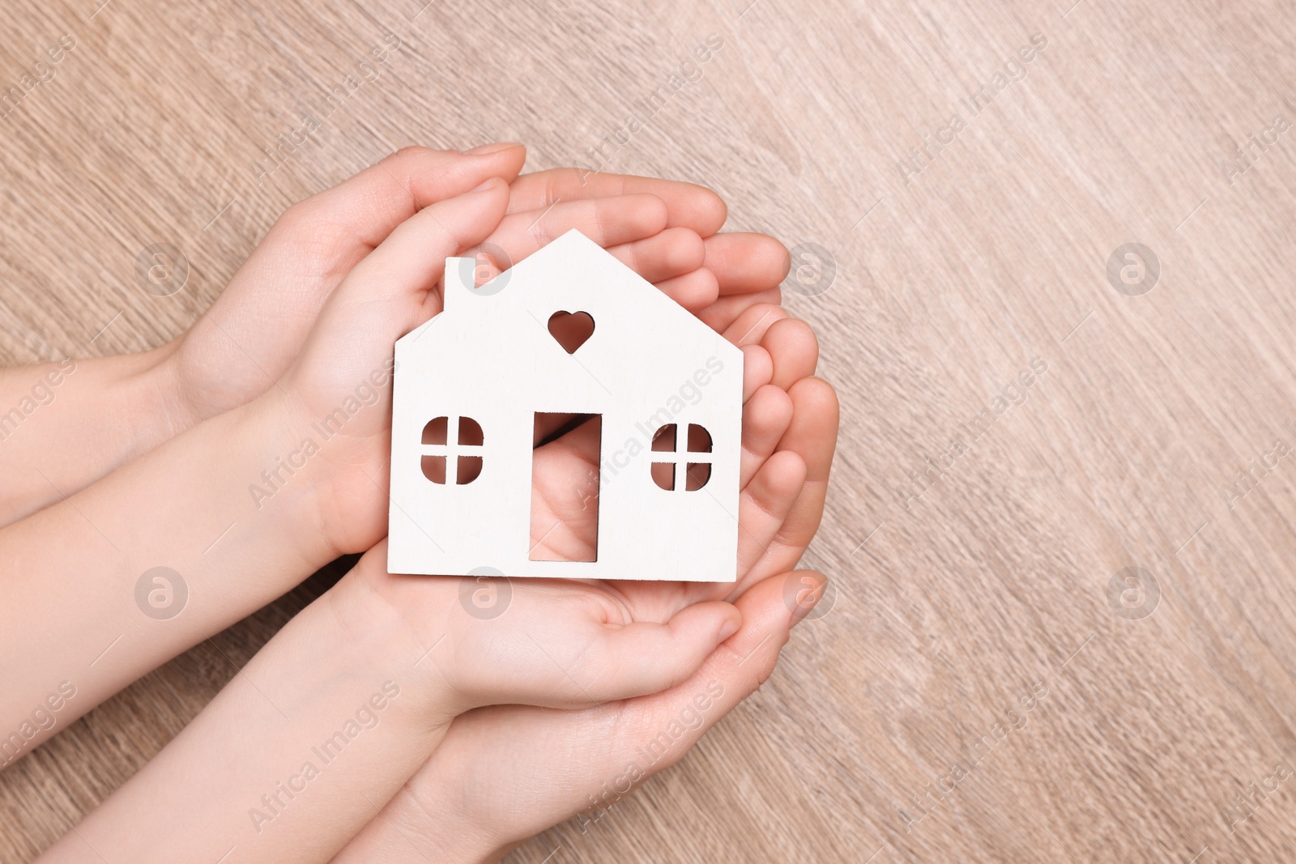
max dimension of the rectangular door cutout at (565, 487) (centimeters) = 4.1
the rectangular door cutout at (565, 487)_width (centimeters) = 1.9
the rectangular door cutout at (565, 487) depth (centimeters) = 34.6
